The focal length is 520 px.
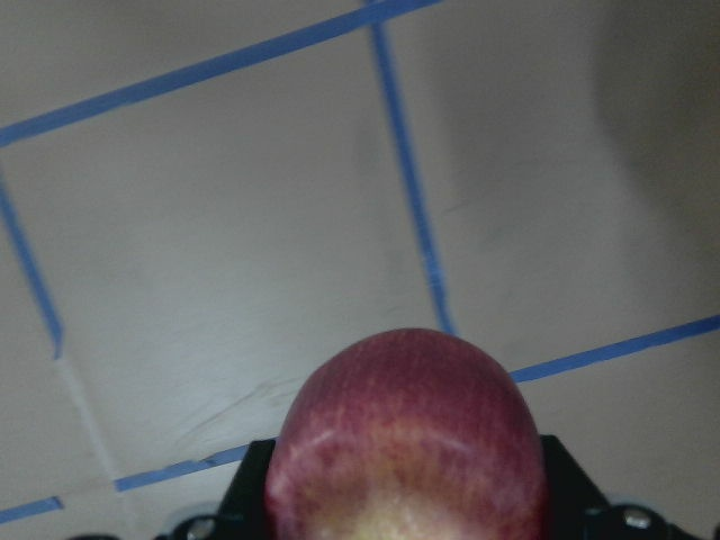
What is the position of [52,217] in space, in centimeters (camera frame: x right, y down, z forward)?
(-18.9, -3.2, 31.8)

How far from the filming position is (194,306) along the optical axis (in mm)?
332

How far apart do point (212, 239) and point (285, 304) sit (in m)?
0.060

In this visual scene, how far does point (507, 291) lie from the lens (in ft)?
1.084

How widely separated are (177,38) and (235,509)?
0.268 meters

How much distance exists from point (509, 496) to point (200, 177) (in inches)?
10.31

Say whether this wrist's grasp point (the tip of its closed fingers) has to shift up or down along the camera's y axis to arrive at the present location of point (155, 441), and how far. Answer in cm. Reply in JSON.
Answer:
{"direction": "down", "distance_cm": 5.9}

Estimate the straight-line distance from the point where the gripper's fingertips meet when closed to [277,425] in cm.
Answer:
20.9

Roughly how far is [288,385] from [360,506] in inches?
9.54

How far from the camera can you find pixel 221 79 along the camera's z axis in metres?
0.300

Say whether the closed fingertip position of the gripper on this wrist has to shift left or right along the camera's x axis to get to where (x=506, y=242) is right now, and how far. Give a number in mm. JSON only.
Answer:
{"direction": "right", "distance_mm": 77}

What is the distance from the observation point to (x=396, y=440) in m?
0.110

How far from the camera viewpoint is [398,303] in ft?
1.089

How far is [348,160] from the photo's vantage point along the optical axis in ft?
1.021

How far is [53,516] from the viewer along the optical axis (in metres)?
0.368

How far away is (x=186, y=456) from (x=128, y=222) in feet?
0.532

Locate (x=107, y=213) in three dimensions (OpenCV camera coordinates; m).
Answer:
(-0.155, -0.035, 0.318)

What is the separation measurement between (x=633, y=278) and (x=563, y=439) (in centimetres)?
11.8

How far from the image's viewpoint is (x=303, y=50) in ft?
0.974

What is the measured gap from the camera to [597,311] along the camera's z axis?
33.3 cm

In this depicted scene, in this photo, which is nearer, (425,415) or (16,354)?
(425,415)

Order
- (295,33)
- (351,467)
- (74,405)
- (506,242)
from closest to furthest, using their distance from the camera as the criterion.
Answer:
(351,467) → (295,33) → (506,242) → (74,405)

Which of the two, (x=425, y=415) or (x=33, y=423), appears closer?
(x=425, y=415)

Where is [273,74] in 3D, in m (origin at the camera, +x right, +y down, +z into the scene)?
(-0.051, -0.112, 0.300)

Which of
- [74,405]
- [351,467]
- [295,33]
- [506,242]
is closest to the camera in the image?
[351,467]

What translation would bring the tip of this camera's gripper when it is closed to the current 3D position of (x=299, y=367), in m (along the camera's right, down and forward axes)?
(-0.053, 0.006, 0.182)
